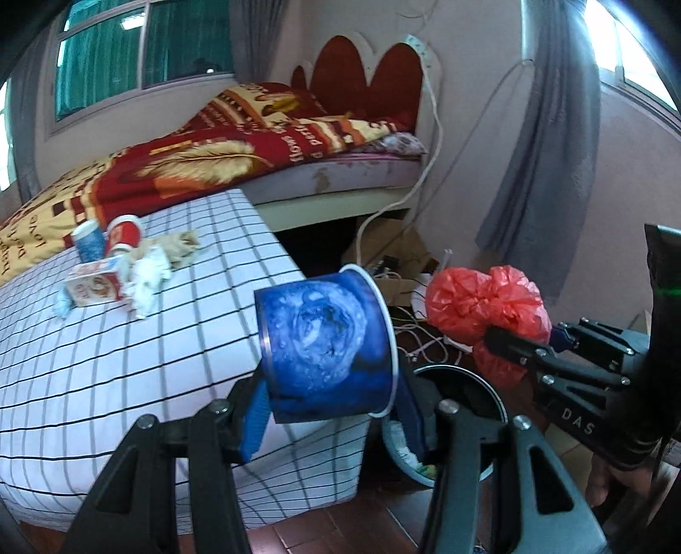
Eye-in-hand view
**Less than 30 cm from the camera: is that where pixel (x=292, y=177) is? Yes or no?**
no

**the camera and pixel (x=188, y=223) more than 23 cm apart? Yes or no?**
yes

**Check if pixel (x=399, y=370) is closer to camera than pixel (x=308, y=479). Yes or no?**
yes

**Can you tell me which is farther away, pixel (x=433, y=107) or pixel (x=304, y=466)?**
It's pixel (x=433, y=107).

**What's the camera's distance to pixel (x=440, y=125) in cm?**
76.4 cm, roughly.

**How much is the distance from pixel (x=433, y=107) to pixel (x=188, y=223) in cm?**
That's roughly 81.7 cm.

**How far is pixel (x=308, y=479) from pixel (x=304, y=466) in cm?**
Somewhere around 5.0 cm.

